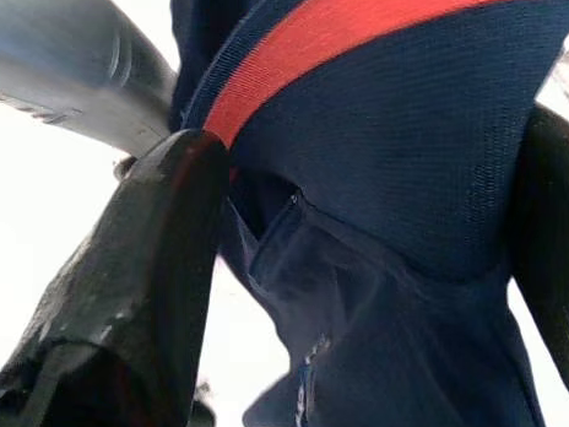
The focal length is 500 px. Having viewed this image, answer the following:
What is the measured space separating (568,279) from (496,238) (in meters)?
0.015

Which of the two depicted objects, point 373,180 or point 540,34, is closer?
point 540,34

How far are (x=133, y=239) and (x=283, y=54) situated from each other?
0.042 metres

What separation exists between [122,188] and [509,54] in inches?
2.30

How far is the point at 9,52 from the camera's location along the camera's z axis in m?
0.243

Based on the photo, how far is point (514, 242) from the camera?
81mm

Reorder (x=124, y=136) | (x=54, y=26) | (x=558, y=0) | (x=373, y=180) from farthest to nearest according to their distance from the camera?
(x=124, y=136) → (x=54, y=26) → (x=373, y=180) → (x=558, y=0)

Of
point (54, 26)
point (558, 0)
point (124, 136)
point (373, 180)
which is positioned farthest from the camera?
point (124, 136)

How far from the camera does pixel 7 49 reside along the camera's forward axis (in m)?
0.242

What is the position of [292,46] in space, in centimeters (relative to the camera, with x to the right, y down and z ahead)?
(0.1, -2.9, 8.3)

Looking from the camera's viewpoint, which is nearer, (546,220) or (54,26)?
(546,220)

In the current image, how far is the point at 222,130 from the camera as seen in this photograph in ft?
0.346

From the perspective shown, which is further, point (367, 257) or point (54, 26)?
point (54, 26)

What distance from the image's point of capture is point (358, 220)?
0.093 metres

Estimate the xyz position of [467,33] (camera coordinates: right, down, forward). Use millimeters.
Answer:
(26, -25, 66)

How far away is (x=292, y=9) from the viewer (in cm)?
8.0

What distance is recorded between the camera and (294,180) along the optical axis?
4.29 inches

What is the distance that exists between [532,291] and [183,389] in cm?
5.5

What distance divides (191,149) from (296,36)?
0.026 m

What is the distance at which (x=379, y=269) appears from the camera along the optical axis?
95mm

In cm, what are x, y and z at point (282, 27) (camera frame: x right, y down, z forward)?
(0.0, -3.2, 8.3)

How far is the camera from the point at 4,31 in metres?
0.235

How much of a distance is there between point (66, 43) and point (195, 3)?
163 mm
